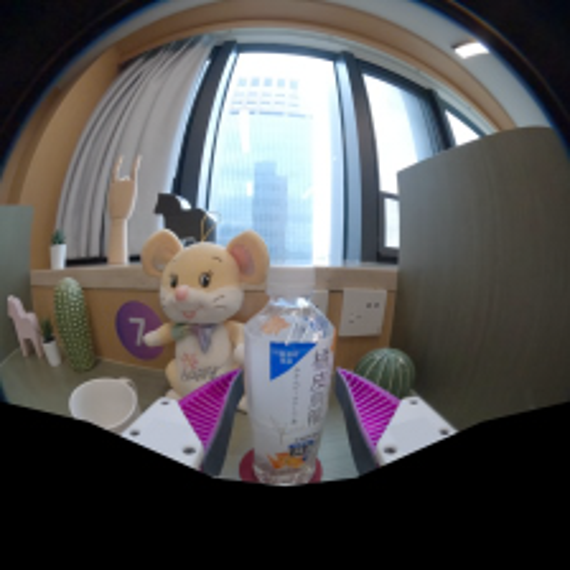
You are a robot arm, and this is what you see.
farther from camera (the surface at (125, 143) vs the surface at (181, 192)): the surface at (181, 192)
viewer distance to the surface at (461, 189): 20.5 centimeters
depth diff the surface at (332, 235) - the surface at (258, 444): 89.0 centimeters
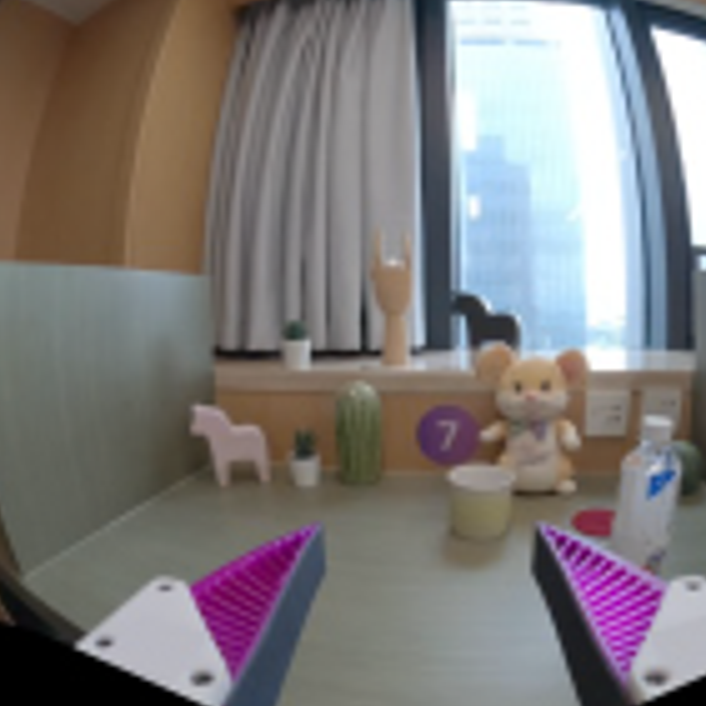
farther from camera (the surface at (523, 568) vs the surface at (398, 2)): the surface at (398, 2)
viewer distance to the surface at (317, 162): 111.3 centimeters
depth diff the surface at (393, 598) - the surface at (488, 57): -83.0 centimeters
